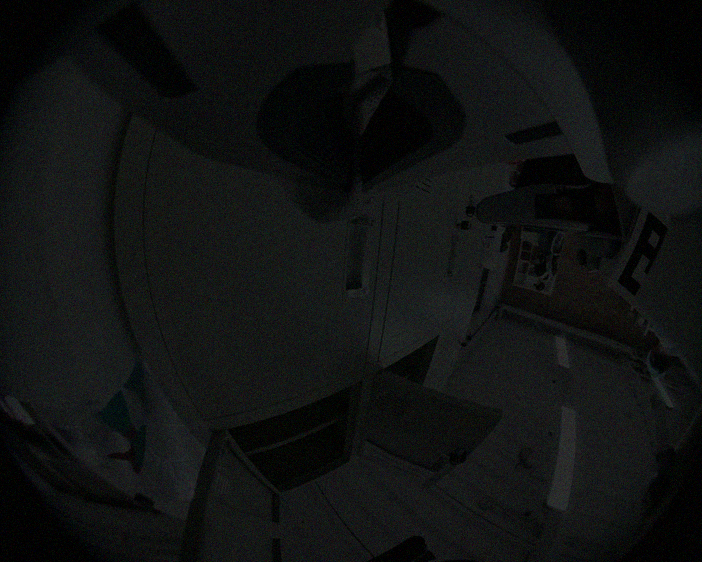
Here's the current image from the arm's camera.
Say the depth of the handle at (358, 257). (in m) It's about 0.216 m away.
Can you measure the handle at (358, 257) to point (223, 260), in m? They're about 0.151 m apart.
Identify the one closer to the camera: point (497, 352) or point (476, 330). Point (497, 352), I think.
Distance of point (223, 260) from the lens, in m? Roughly 0.131 m.
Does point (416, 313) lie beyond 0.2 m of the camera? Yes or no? Yes
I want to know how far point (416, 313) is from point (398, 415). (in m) About 0.225 m apart.
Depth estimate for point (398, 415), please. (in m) Roughly 0.301 m.
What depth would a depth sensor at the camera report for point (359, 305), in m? It's about 0.239 m away.
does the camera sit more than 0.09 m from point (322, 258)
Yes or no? Yes
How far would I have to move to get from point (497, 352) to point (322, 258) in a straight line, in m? Roughly 3.851 m in a straight line.
